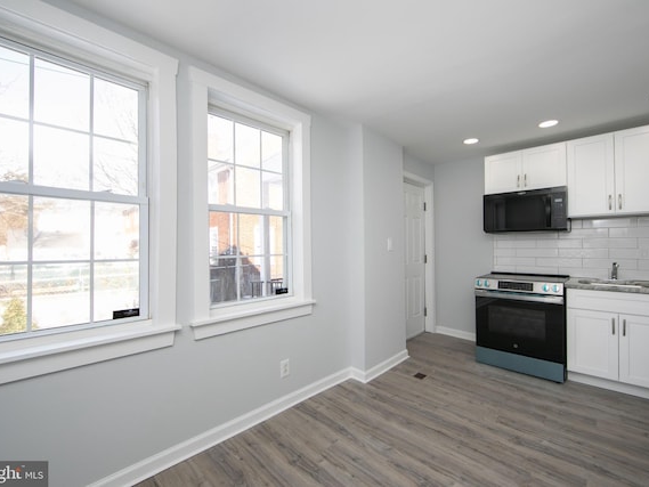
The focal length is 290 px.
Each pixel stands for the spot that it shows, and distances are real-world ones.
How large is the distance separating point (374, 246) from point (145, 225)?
1.99 metres

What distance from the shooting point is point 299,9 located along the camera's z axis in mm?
1488

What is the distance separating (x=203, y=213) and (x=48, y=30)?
3.63ft

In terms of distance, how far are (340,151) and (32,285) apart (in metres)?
2.42

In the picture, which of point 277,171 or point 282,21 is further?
point 277,171

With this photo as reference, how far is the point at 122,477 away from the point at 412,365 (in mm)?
2586

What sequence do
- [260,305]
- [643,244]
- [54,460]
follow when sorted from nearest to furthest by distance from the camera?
1. [54,460]
2. [260,305]
3. [643,244]

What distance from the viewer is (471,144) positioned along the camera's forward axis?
3.40 m

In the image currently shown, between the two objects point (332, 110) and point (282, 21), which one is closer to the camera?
point (282, 21)

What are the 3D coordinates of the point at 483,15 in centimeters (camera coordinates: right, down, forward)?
(83, -119, 149)

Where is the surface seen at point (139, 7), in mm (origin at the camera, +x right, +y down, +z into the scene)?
(-936, -1200, 1515)

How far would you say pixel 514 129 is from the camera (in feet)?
9.63

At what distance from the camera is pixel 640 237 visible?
2.80 meters

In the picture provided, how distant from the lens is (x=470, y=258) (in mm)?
3946

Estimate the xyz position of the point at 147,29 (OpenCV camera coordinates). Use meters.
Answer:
(-0.99, -1.21, 1.67)

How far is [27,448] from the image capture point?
4.52 feet

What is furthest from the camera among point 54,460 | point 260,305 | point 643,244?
point 643,244

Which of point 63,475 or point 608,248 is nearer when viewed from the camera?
point 63,475

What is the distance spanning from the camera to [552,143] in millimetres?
3242

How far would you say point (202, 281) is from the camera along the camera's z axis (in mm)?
1937

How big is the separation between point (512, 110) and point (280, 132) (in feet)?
6.78

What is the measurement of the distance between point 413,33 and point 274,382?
2.56m

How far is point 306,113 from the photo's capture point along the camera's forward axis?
8.44ft
